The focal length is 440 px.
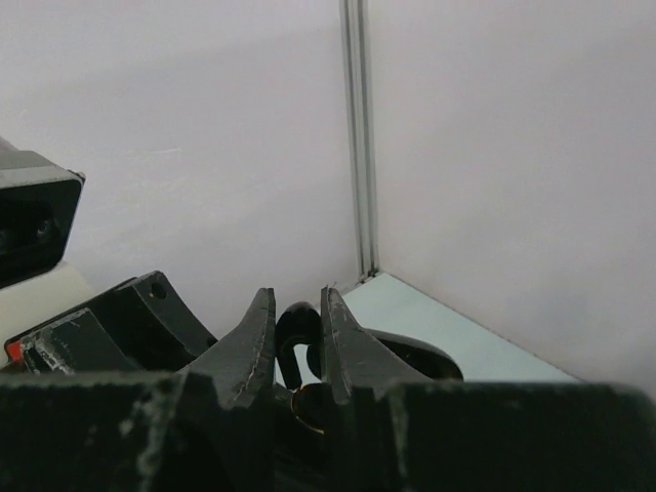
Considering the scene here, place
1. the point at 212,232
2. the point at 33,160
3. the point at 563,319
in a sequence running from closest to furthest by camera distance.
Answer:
the point at 33,160 < the point at 563,319 < the point at 212,232

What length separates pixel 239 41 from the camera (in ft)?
1.942

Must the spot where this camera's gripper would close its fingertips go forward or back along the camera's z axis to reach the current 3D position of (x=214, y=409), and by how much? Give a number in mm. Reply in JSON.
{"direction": "back", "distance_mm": 106}

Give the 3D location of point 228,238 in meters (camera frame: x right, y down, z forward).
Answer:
(-0.160, -0.012, 0.694)

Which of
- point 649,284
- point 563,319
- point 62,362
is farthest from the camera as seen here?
point 563,319

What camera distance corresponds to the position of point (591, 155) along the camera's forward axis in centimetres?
50.4

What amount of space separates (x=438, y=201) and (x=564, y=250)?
19.9 cm

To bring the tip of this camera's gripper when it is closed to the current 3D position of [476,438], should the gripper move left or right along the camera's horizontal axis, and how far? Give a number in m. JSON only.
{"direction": "right", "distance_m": 0.020}

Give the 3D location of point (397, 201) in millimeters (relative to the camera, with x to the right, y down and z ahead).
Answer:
(119, -78, 779)

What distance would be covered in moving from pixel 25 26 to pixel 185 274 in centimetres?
37.0

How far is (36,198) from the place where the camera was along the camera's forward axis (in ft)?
0.443

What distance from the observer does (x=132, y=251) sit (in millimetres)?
604

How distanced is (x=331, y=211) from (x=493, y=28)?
38.9 centimetres

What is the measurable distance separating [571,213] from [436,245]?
23.1 centimetres

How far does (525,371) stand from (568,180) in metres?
0.273

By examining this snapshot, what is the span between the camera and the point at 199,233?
0.660 meters

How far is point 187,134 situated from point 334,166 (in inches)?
10.78

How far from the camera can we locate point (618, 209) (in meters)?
0.504

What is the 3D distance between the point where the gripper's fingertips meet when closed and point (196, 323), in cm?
5.4

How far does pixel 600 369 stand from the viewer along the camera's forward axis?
23.20 inches

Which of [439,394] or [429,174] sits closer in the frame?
[439,394]

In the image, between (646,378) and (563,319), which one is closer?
(646,378)

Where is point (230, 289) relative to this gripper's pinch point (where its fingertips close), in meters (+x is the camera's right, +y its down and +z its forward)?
(-0.156, 0.055, 0.583)

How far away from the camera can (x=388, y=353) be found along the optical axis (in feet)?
0.304

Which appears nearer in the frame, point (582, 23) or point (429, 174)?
point (582, 23)

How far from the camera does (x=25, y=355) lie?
124mm

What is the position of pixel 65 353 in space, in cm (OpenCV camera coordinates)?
(-7.8, 3.2, 12.5)
